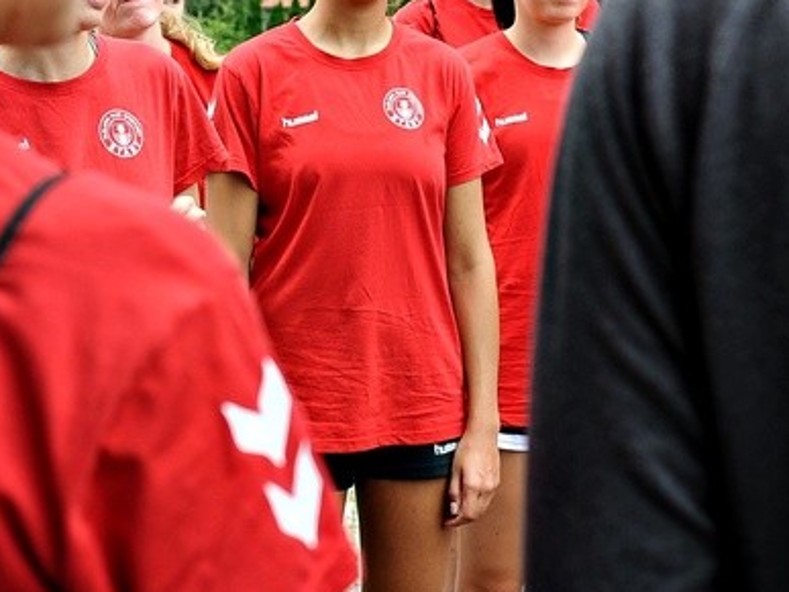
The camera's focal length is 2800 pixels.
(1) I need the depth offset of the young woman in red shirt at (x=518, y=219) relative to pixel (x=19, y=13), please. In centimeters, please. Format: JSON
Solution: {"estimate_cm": 239}
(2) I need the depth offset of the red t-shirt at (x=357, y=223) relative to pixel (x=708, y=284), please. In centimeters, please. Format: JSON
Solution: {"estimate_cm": 195}
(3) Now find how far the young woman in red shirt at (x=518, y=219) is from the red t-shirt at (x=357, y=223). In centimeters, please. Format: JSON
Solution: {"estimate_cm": 56}
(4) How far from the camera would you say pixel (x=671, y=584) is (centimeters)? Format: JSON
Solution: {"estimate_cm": 251}
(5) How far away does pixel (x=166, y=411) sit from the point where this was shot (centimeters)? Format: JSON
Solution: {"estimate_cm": 242}
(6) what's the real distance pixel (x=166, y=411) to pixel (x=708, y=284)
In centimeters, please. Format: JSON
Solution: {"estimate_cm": 49}
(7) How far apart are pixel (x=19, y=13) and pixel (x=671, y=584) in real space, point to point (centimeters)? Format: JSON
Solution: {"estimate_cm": 78}
